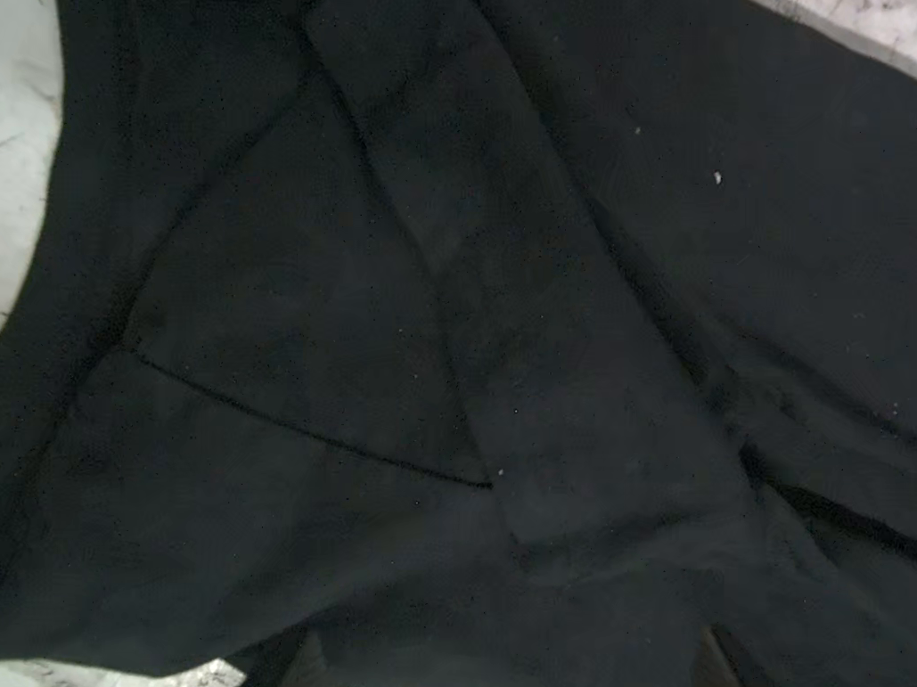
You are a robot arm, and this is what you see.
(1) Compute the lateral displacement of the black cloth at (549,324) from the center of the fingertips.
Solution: 1.4 centimeters right
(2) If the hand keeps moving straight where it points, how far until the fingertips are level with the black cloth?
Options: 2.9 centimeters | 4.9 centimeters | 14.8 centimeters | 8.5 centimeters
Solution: 8.5 centimeters
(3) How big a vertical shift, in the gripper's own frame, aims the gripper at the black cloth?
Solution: 1.0 centimeters up
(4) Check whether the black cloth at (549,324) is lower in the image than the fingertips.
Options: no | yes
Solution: no
